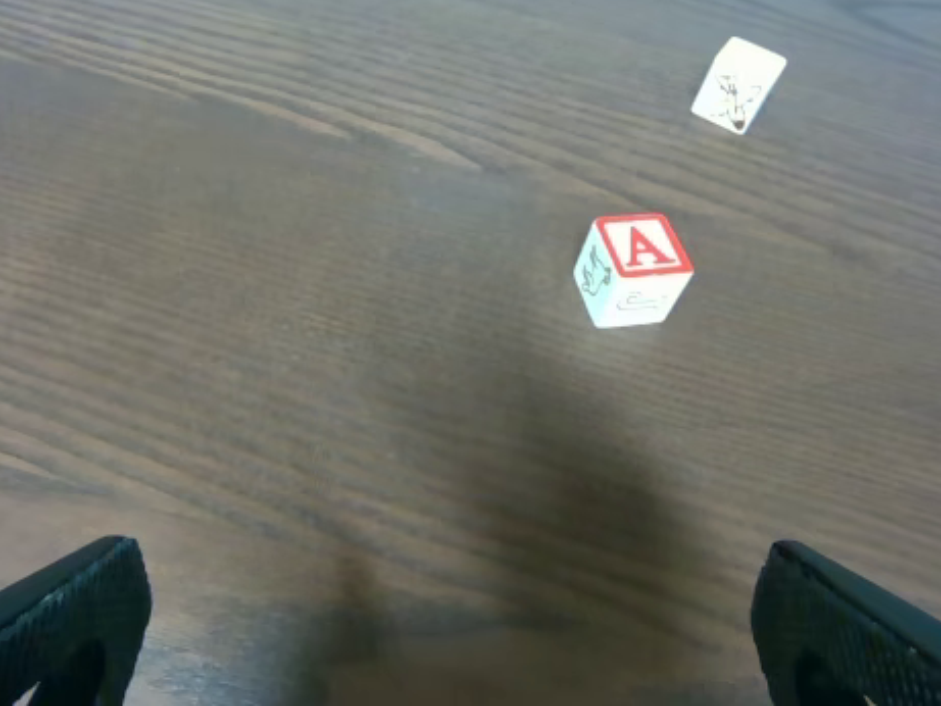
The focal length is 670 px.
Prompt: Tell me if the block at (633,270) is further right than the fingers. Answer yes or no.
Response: yes

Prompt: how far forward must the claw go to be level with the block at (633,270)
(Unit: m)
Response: 0.148 m

